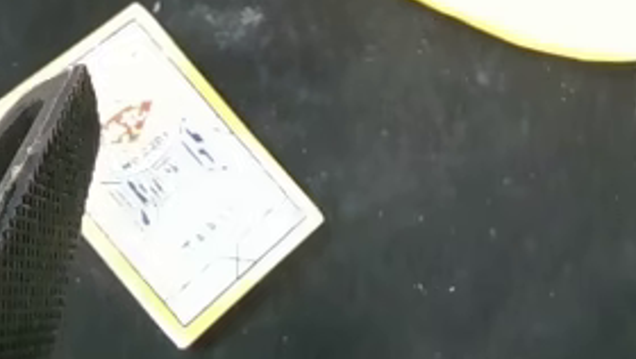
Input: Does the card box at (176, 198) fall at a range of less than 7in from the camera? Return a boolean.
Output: false
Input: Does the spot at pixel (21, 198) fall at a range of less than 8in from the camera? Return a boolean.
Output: true
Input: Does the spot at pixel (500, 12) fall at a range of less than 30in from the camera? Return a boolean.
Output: true
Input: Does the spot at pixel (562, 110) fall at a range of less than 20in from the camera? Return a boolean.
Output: true
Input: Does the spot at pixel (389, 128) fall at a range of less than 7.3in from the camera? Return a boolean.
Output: false
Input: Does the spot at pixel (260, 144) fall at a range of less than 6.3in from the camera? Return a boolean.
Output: false
